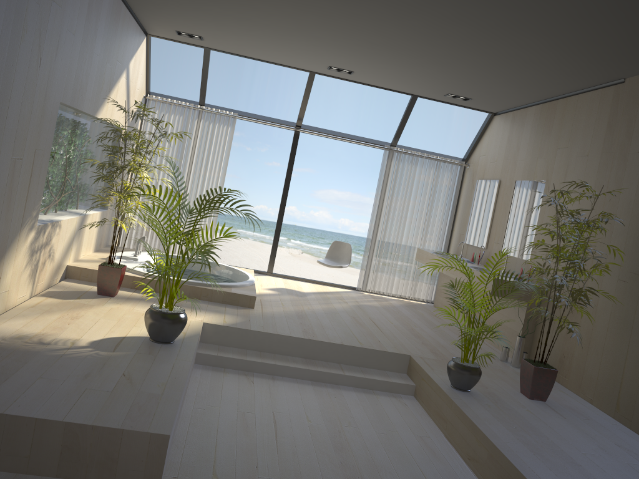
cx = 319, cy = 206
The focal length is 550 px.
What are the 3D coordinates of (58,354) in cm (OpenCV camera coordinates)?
(-156, 89, 331)

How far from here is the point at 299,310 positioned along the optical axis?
19.1ft

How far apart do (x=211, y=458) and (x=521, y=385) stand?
260 centimetres

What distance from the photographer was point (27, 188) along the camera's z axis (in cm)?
393

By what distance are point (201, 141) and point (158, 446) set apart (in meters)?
5.25

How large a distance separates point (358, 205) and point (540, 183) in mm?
12175

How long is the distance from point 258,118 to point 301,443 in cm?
502

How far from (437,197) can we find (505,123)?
1443mm

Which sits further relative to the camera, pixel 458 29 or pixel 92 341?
pixel 458 29

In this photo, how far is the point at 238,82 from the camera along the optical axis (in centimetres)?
1746

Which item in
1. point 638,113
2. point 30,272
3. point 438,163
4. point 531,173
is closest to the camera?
point 30,272

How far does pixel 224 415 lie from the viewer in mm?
3544

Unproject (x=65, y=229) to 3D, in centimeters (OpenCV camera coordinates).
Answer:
(-229, 21, 499)

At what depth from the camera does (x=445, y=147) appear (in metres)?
17.7

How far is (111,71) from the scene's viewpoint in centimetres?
548

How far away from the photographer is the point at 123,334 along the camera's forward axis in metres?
3.92

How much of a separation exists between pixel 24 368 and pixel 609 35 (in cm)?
435

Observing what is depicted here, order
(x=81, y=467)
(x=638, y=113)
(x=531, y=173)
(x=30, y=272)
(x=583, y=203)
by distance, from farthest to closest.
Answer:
(x=531, y=173) > (x=583, y=203) > (x=638, y=113) > (x=30, y=272) > (x=81, y=467)

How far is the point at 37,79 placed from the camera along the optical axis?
3.73 meters

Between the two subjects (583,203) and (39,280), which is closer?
(39,280)

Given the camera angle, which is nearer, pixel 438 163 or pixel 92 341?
pixel 92 341

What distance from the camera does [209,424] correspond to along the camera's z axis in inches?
133

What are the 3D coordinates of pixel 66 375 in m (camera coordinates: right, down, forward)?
(-1.39, 0.93, 3.03)
